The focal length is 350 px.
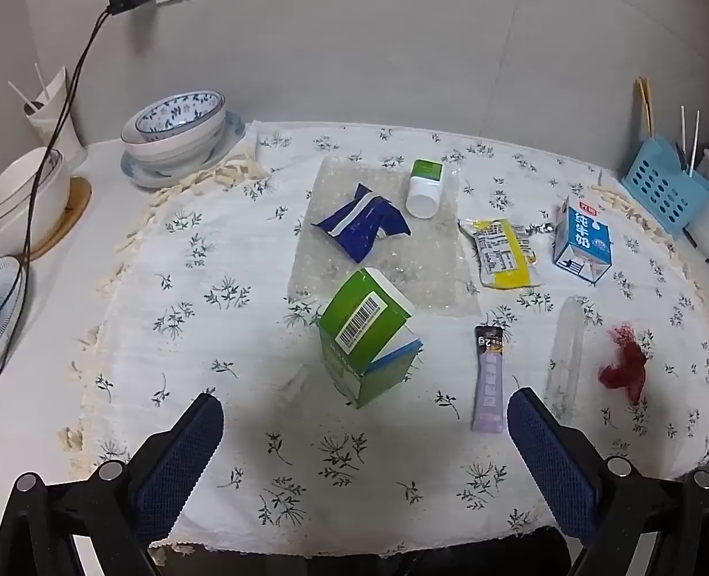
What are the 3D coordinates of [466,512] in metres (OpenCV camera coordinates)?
(0.086, 0.174, 0.224)

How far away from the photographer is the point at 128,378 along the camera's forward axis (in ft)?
0.883

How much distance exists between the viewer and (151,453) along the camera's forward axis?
0.067 meters

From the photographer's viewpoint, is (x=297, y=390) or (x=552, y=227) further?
(x=552, y=227)

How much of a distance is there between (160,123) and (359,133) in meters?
0.307

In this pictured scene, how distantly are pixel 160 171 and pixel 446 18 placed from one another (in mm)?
441

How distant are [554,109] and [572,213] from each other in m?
0.232

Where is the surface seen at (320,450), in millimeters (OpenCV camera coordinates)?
(-27, 125, 252)

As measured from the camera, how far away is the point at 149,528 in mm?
53

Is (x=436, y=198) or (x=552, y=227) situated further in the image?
(x=552, y=227)

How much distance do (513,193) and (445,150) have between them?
0.408 feet

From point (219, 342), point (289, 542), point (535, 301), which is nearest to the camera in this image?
point (289, 542)

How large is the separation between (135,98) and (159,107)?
10.3 centimetres

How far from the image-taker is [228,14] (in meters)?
0.362

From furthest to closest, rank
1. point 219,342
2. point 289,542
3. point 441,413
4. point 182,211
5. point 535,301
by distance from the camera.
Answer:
point 182,211
point 535,301
point 219,342
point 441,413
point 289,542

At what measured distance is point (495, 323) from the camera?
32.7 centimetres

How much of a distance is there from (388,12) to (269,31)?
16.8 centimetres

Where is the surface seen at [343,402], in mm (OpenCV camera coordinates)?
(-9, 93, 276)

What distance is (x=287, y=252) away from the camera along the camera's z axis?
362 millimetres

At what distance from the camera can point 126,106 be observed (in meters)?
0.461

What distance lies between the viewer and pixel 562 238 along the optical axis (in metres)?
0.374

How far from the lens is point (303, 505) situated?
0.224m

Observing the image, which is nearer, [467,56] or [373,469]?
[373,469]
